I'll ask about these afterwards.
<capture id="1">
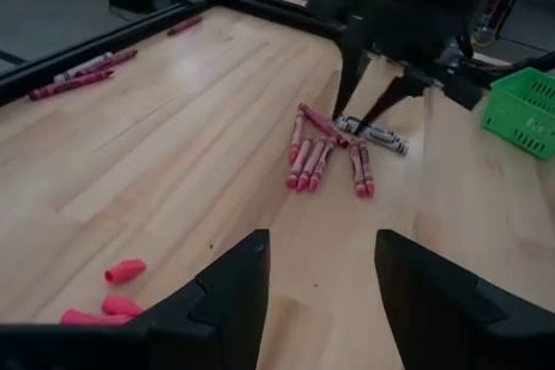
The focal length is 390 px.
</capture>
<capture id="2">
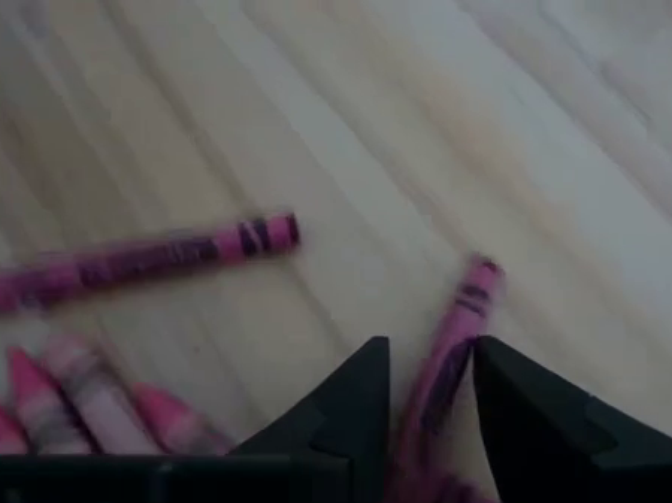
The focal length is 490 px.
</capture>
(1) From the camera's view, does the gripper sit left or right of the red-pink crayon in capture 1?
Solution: Right.
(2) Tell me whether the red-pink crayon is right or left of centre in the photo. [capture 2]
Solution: Left.
